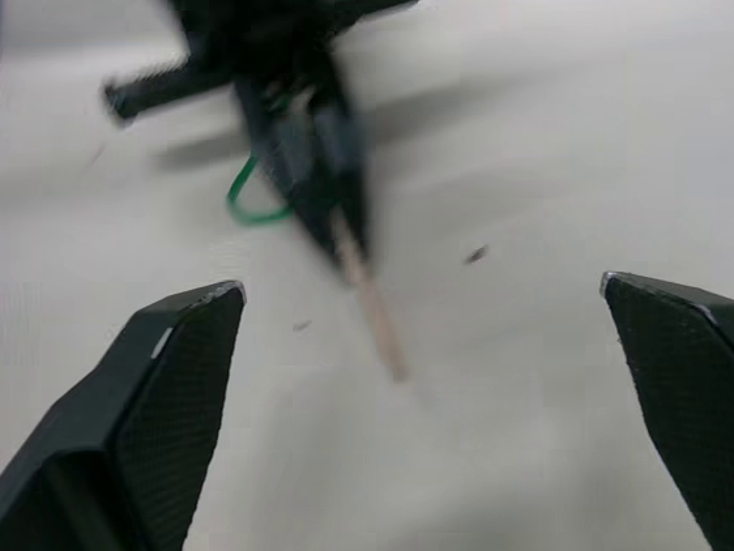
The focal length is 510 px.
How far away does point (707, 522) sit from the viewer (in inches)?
2.89

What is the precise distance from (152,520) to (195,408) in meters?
0.016

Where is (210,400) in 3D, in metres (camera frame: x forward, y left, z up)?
(0.083, 0.025, -0.020)

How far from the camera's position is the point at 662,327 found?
0.082m

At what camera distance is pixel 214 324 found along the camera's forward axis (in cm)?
8.5

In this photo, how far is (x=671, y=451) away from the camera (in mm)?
81

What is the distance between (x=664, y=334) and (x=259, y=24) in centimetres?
15.2

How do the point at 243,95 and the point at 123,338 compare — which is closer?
the point at 123,338

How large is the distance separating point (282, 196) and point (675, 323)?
122mm

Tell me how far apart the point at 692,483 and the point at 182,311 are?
0.080 meters

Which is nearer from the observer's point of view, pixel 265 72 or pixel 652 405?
pixel 652 405

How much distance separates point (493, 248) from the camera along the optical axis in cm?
16.8

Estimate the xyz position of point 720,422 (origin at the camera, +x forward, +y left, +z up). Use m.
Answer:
(0.068, -0.048, -0.020)

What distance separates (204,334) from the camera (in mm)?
80

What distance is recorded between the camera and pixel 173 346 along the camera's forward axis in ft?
0.229

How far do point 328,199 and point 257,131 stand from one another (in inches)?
1.37

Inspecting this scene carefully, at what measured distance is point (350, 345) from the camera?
0.152 metres

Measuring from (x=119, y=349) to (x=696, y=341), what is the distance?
0.081 metres

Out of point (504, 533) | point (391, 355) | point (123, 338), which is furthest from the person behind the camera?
point (391, 355)

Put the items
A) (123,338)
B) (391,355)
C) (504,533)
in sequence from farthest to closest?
1. (391,355)
2. (504,533)
3. (123,338)

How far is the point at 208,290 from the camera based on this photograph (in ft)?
0.307

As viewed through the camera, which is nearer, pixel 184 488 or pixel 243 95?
pixel 184 488

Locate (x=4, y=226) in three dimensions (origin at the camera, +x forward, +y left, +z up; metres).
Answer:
(0.189, 0.134, 0.018)
